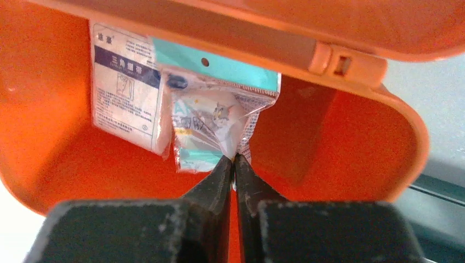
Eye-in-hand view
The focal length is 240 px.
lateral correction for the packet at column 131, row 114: Left.
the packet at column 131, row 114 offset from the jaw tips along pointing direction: 2 in.
